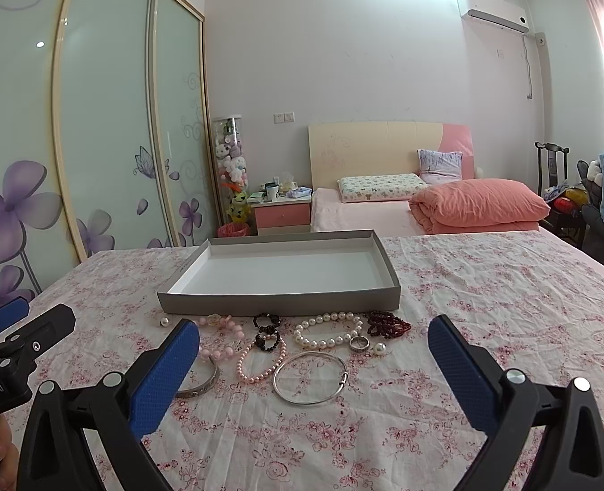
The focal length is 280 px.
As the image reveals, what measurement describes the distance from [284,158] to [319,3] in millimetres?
1548

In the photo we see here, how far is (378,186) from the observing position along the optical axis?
6.357ft

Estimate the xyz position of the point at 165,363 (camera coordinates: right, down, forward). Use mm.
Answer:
(-48, 41, 82)

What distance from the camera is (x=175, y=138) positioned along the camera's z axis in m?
1.718

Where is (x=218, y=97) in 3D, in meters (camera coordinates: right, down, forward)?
(-0.764, -1.325, 2.159)

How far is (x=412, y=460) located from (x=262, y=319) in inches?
9.70

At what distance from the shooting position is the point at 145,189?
1431 millimetres

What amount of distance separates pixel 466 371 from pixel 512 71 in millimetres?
3255

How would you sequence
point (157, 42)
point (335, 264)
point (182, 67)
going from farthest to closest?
1. point (182, 67)
2. point (157, 42)
3. point (335, 264)

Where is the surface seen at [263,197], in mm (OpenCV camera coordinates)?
(-316, -389, 2231)

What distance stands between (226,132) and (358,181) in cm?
116.2

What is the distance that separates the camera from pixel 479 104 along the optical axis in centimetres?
198.1

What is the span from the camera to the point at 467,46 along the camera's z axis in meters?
1.760

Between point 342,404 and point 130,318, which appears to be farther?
point 130,318

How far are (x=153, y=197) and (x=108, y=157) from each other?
45.3cm

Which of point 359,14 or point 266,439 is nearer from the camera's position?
point 266,439

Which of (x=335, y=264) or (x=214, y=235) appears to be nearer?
(x=335, y=264)

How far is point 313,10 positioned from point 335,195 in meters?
1.742

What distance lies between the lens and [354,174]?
2.276 meters

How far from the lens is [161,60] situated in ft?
4.529

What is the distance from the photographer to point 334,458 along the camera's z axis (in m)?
0.164

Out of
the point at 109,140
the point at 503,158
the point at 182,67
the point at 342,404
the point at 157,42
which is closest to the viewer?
the point at 342,404

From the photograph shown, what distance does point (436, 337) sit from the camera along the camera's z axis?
0.101 meters
